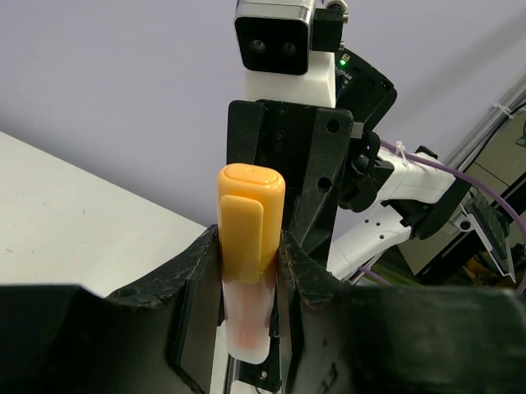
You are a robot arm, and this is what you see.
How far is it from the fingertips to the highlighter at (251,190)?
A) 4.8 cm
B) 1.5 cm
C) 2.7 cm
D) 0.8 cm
A
